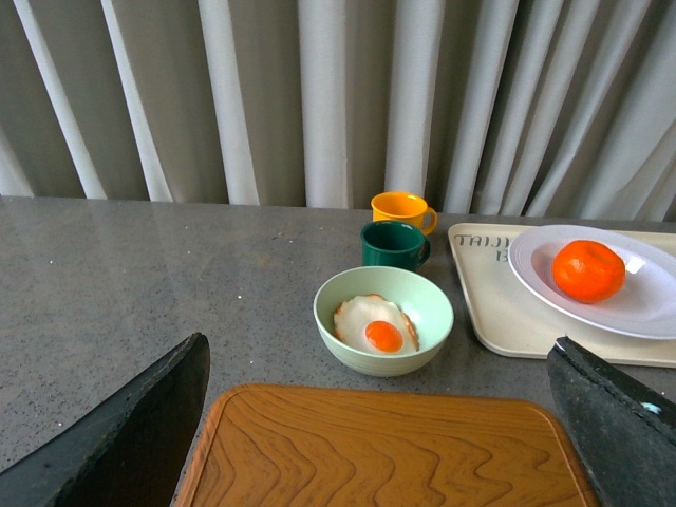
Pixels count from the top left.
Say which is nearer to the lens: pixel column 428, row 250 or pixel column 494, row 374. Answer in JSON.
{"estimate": "pixel column 494, row 374"}

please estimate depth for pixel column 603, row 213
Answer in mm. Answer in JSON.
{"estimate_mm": 678}

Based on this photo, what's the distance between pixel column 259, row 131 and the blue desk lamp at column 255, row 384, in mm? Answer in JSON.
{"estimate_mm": null}

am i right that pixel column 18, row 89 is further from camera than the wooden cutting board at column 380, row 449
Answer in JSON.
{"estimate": true}

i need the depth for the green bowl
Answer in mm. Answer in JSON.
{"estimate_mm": 426}

